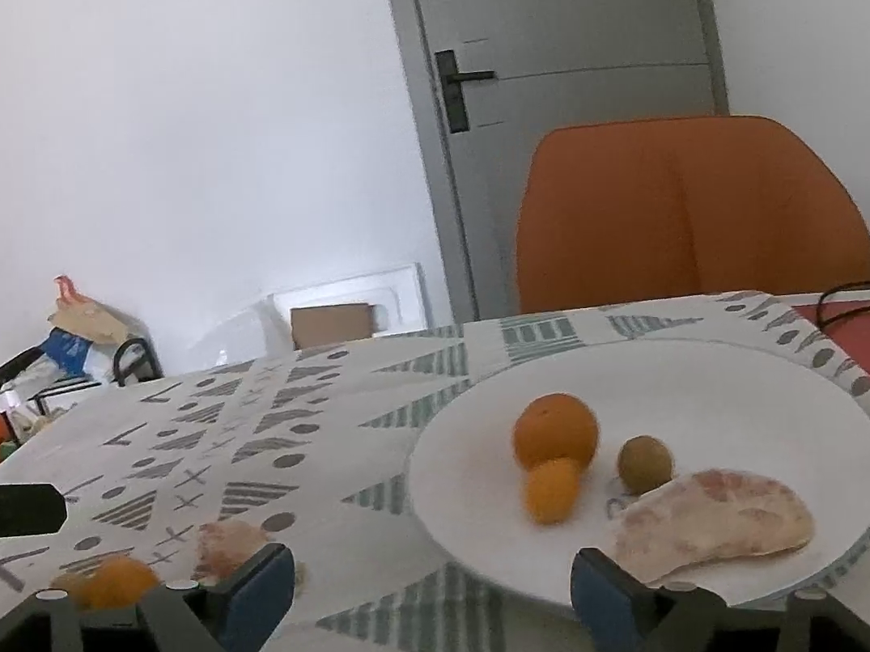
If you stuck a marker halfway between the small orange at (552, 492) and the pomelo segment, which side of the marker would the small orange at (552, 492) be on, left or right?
left
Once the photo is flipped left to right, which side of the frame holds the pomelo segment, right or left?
left
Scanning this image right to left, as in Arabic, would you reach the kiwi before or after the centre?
before
